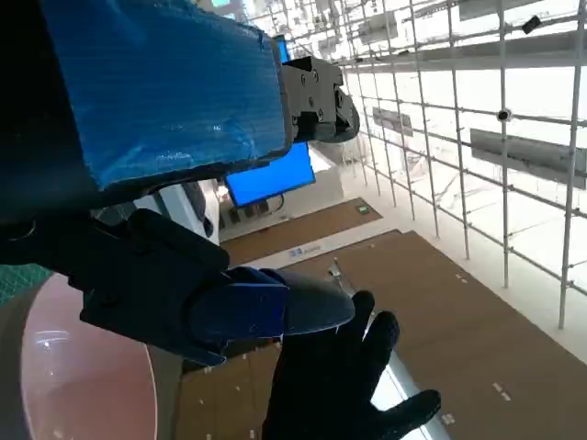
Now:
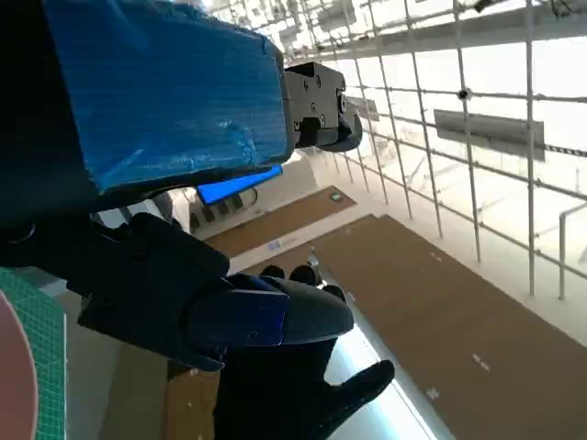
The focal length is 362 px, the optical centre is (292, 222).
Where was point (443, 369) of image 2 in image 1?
[461, 395]
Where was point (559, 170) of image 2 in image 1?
out of view
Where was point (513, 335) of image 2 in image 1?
[539, 368]
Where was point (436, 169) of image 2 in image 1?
[468, 189]
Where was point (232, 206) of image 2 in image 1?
[258, 209]
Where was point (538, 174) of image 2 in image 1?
[577, 203]
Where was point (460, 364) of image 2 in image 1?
[480, 391]
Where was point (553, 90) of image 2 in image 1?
out of view
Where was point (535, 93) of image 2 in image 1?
[580, 119]
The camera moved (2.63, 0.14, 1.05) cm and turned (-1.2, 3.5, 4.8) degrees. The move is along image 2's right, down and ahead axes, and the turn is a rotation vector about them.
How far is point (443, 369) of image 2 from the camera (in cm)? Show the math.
In image 1: (461, 395)
Lens distortion: small
With the camera's turn undone = (461, 395) rotated by (1.2, -3.5, -4.8) degrees = (446, 368)
Shift in x = 446 - 443 = 3 px, too small to triangulate
Estimated depth ≈ 212.0 cm
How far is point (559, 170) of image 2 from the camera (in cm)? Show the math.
In image 1: out of view, so can't triangulate
Estimated depth ≈ 235.6 cm
